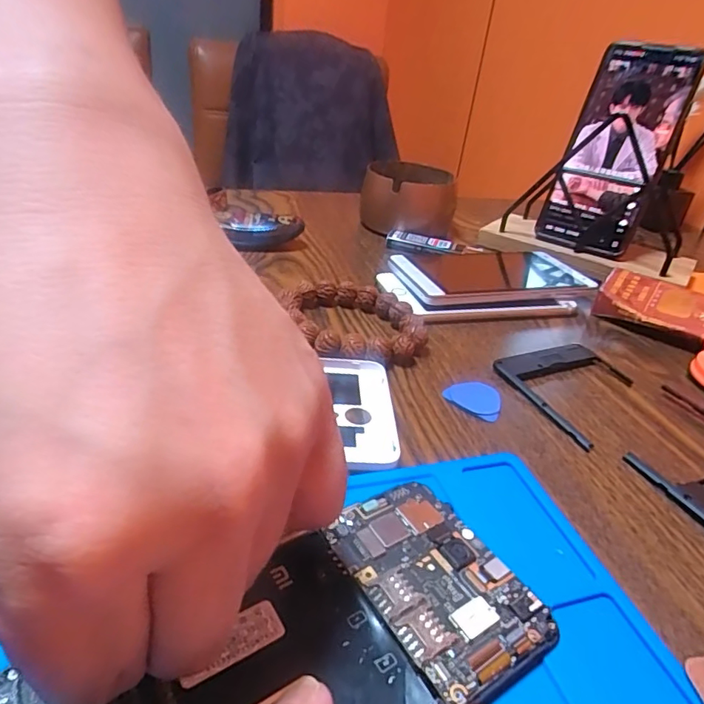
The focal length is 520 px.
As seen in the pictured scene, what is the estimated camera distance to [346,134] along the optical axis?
3.300 ft

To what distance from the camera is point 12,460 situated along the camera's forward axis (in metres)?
0.081

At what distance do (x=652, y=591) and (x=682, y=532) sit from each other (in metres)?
0.040

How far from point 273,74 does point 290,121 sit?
9.4 centimetres

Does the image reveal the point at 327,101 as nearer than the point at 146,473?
No

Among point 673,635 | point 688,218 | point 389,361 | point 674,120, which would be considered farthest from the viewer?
point 688,218

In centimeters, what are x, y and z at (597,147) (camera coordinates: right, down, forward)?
(20.3, -16.9, 43.0)

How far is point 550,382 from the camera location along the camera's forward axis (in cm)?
29.4

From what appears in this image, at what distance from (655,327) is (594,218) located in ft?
0.400

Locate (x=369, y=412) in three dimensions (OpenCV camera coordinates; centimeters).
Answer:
(0.8, 2.9, 25.2)

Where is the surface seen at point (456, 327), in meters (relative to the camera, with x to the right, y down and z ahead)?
(0.067, -0.016, 0.336)

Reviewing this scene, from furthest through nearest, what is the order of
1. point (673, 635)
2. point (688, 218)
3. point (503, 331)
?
point (688, 218)
point (503, 331)
point (673, 635)

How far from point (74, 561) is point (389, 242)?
394 mm

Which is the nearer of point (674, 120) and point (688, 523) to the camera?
point (688, 523)

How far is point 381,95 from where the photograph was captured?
1.019 meters

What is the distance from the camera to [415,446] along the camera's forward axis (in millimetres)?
237

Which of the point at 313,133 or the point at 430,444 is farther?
the point at 313,133

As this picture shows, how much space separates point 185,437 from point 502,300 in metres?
0.294

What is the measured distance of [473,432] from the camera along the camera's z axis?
250mm

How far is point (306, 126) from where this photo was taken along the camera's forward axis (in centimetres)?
102.1

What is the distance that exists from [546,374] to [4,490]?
272mm

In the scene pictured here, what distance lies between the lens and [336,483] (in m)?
0.140

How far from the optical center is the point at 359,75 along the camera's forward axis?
40.17 inches
